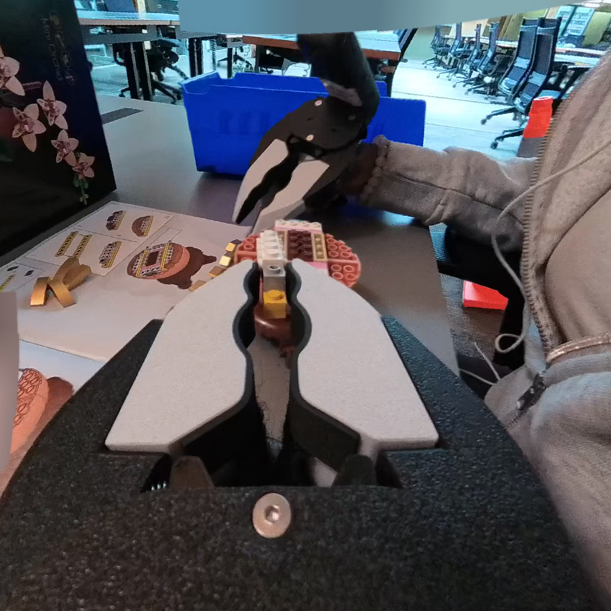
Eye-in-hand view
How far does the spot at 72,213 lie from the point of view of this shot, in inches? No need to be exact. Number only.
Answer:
12
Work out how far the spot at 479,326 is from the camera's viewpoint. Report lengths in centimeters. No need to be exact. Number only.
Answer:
133
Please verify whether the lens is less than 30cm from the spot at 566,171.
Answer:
yes
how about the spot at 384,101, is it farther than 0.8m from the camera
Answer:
no
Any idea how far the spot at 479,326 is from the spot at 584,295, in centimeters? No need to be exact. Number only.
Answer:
124
